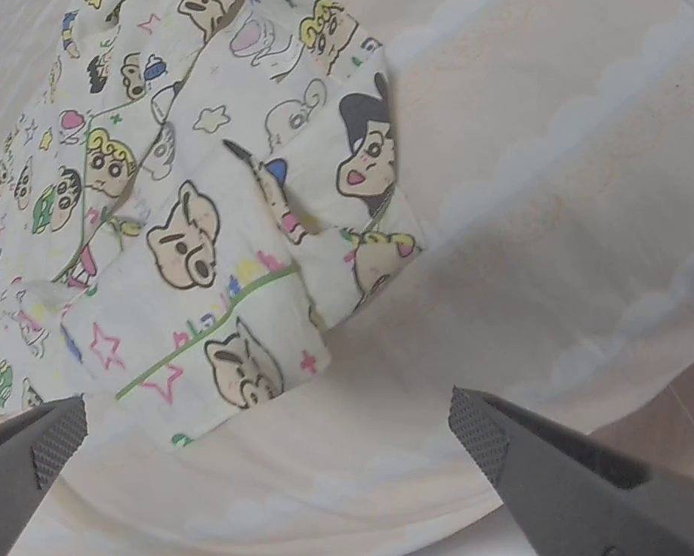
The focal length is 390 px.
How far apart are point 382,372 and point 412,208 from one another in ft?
0.229

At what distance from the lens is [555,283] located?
5.84 inches

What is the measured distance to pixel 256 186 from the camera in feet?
0.478

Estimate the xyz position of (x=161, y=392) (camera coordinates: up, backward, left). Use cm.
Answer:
(-5.6, -16.9, 8.4)

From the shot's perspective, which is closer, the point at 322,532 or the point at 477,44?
the point at 477,44

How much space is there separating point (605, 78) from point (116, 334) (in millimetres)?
251

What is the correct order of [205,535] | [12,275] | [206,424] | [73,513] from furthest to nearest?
[12,275]
[73,513]
[205,535]
[206,424]

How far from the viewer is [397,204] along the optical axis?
169mm

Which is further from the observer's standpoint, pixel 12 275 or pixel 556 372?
pixel 12 275

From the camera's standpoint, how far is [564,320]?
14.7 centimetres

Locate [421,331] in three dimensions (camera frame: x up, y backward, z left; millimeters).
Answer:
(-22, -164, -30)

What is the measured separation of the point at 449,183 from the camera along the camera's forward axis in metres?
0.162

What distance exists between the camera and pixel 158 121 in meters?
0.224

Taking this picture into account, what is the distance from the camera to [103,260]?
218 millimetres

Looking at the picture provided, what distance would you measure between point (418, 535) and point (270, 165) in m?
0.193

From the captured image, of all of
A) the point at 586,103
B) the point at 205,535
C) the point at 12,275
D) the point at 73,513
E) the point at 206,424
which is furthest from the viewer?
the point at 12,275

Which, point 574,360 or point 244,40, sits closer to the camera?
point 574,360

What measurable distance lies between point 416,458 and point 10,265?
37.3 centimetres

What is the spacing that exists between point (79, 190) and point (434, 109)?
0.251 meters

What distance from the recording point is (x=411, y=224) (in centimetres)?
16.7

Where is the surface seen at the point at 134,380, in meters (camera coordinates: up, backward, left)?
(-0.053, -0.172, 0.100)

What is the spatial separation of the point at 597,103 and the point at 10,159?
532 millimetres

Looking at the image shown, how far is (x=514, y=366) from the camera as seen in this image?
0.152 metres
